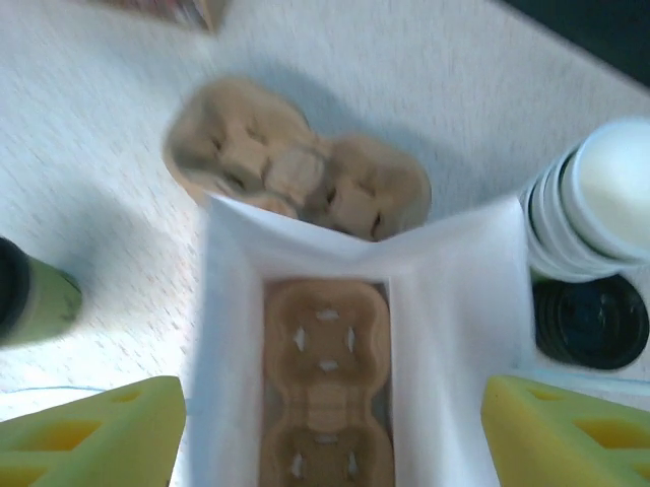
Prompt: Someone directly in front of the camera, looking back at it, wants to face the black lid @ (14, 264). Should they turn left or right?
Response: right

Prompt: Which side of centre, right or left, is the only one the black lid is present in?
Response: left

